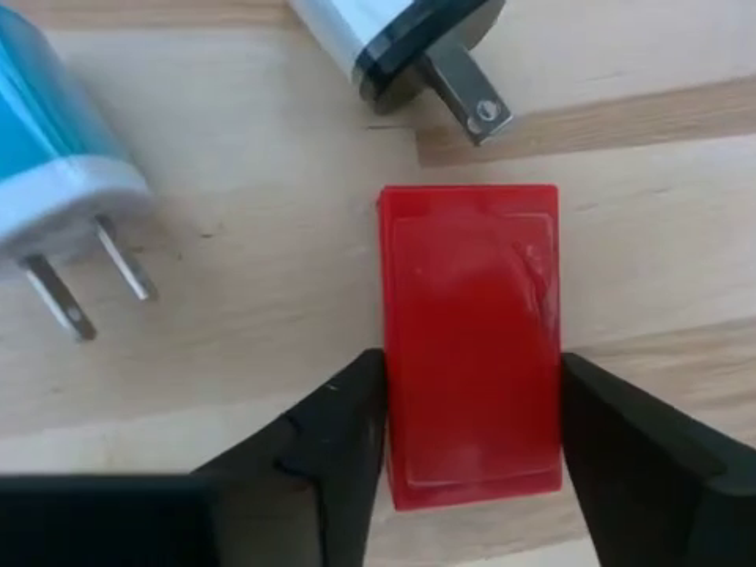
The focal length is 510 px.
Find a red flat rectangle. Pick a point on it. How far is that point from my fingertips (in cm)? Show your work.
Where the fingertips would meet: pixel (472, 374), depth ≈ 10.9 cm
Red flat rectangle: pixel (470, 317), depth ≈ 9.6 cm
Ahead = object depth − fingertip depth = 9.6 − 10.9 = -1.3 cm
Right of the fingertips ≈ -0.2 cm
Down from the fingertips ≈ -1.3 cm
Distance = √(ahead² + right² + down²) = √((-1.3)² + (-0.2)² + (-1.3)²) = 1.8 cm
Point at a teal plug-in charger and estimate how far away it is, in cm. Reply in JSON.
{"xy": [5, 144], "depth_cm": 6.9}
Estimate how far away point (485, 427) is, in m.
0.098
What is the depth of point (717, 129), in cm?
11.6
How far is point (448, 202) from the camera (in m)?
0.095
